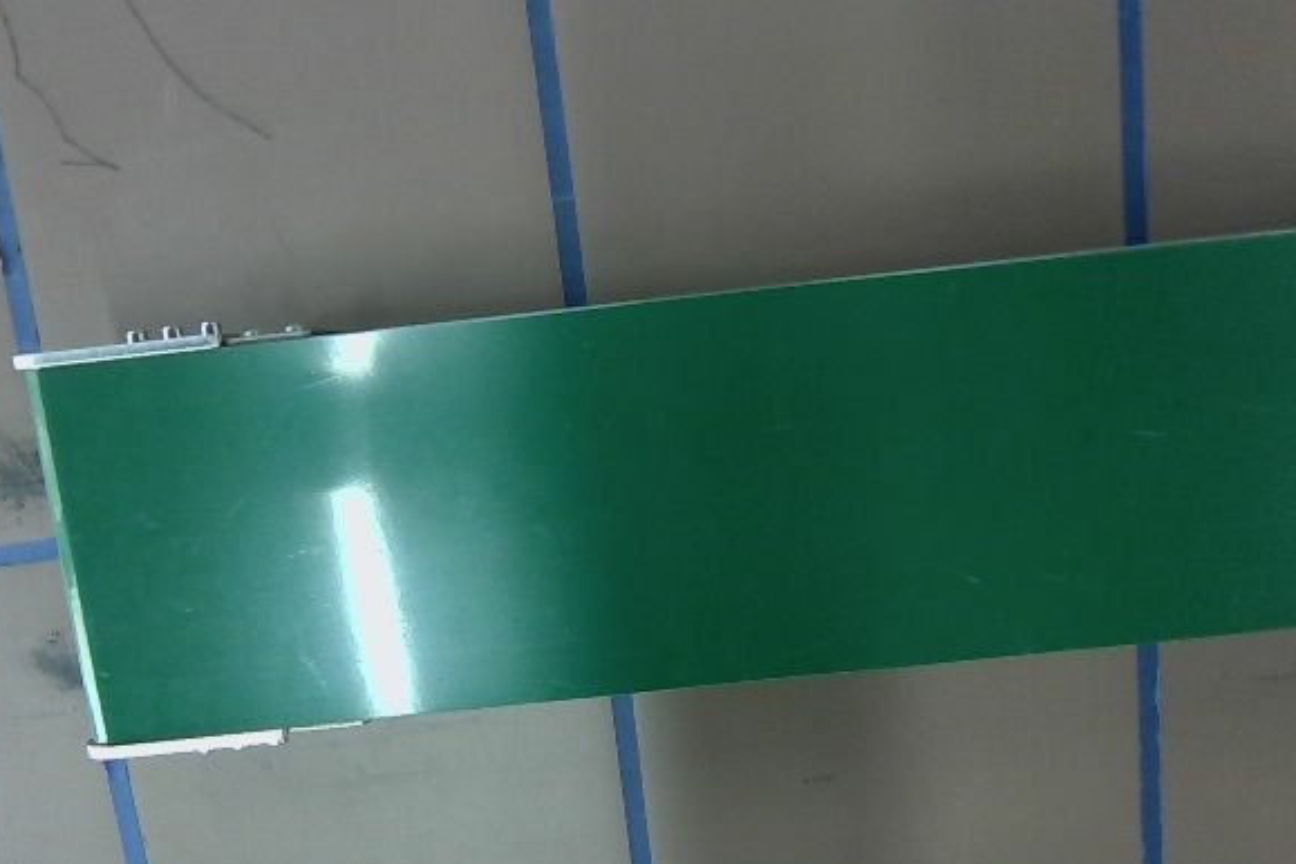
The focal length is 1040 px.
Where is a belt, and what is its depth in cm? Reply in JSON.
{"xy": [670, 515], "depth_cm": 40.1}
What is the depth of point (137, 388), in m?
0.392
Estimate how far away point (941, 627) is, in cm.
40.6
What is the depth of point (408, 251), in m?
0.451
